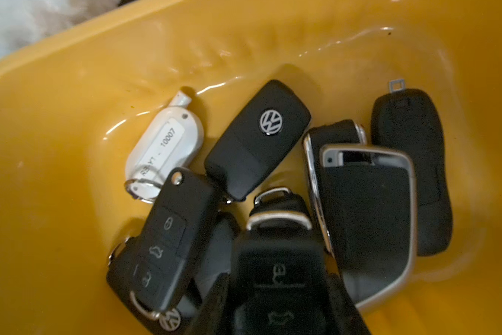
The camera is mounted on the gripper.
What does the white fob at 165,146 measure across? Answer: 28 millimeters
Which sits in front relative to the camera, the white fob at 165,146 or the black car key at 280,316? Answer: The black car key
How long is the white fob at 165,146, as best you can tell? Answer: 52 millimeters
